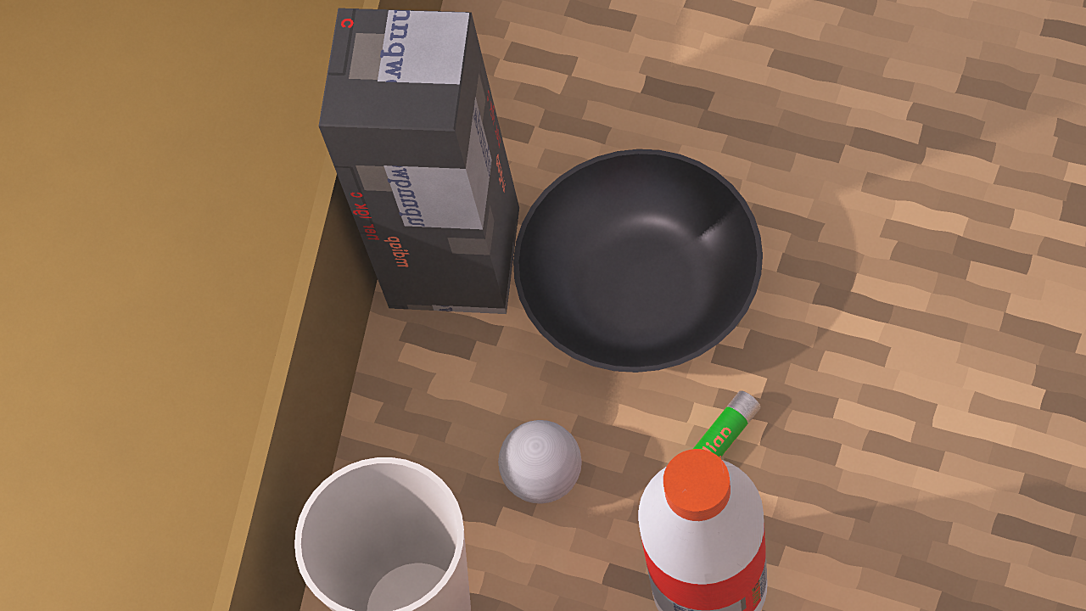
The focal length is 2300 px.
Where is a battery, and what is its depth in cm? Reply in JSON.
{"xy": [730, 424], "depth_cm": 118.8}
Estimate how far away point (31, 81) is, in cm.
133.9
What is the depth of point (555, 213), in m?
1.243
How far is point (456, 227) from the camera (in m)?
1.156
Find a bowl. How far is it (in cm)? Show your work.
Location: (637, 260)
Edge pixels: (513, 260), (762, 260)
Span in the image = 762 - 513 = 249 px
Actual span: about 13.1 cm
Distance = focal length * actual span / span in the image = 2300 * 13.1 / 249 = 121.0 cm
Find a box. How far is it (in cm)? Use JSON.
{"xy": [422, 158], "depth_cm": 109.3}
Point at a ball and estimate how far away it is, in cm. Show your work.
Location: (540, 462)
Edge pixels: (510, 432), (568, 490)
Span in the image = sqrt((568 - 510)^2 + (490 - 432)^2) = 82 px
Actual span: about 4.2 cm
Distance = focal length * actual span / span in the image = 2300 * 4.2 / 82 = 117.8 cm
